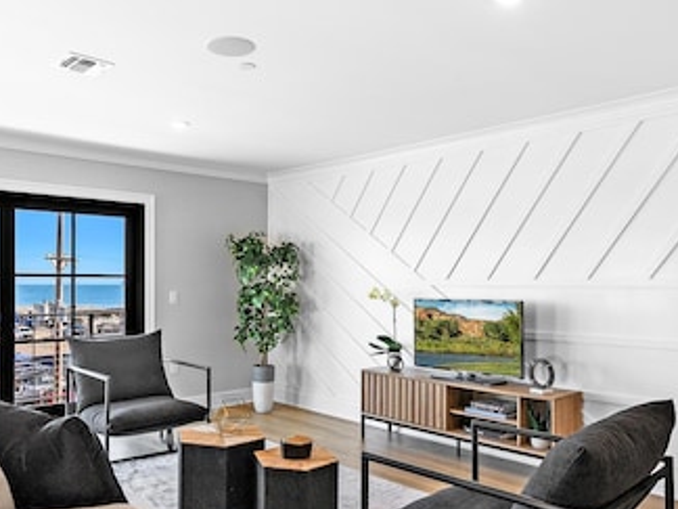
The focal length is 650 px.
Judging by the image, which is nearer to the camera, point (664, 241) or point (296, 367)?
point (664, 241)

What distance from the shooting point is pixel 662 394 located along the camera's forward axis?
393 cm

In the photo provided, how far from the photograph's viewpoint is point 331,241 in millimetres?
5935

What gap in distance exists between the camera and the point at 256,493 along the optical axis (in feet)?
10.0

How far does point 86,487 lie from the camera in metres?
1.72

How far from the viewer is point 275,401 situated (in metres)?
6.32

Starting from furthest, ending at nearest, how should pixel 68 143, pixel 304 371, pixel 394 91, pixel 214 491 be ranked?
pixel 304 371 > pixel 68 143 > pixel 394 91 > pixel 214 491

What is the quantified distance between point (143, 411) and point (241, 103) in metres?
2.07

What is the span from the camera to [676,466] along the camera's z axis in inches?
153

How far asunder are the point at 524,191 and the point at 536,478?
9.96ft

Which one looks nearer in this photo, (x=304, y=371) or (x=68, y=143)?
(x=68, y=143)

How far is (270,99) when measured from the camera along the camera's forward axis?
3913 millimetres

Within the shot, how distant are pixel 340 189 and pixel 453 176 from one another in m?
1.20

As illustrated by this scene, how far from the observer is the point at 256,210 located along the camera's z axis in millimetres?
6486

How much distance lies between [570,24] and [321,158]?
303 centimetres

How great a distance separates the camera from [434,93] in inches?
152

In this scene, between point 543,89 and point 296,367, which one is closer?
point 543,89

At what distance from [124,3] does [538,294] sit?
3215 mm

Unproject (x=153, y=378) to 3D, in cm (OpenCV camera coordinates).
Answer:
(-136, 90, 458)

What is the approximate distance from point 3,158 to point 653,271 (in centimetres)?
455

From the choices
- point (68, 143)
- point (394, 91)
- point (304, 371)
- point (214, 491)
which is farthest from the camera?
point (304, 371)

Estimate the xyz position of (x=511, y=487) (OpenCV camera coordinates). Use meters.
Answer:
(1.04, 1.42, 4.00)

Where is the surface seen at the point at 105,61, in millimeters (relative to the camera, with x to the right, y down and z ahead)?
(-1184, -969, 3204)
